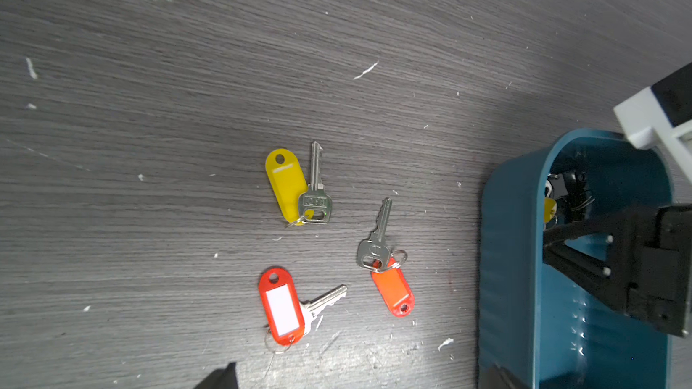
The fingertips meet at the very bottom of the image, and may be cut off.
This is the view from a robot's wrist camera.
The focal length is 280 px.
[request] How far forward, along the gripper's axis, is the red tag at <276, 285> from the tips of the jaws?
[A] 5.5 inches
[B] 3.4 inches
[C] 2.2 inches
[D] 8.7 inches
[reply] [B]
[request] Please estimate how far the small yellow-tagged key at <284, 171> lies ahead of the gripper tips along its pointing axis.
[A] 4.7 inches
[B] 13.3 inches
[C] 7.9 inches
[reply] [A]
[request] Left/right offset of the red tag at <276, 285> with respect to the end effector?
[A] left 2.0 inches
[B] right 2.0 inches
[reply] [A]
[request] In order to align with the small yellow-tagged key at <284, 171>, should the arm translate left or right?
[A] right
[B] left
[reply] [B]
[request] What's the vertical misalignment between the gripper heading and the small yellow-tagged key at <284, 171>, seen in the wrist cam?
[A] up 1.4 inches
[B] down 1.4 inches
[reply] [A]
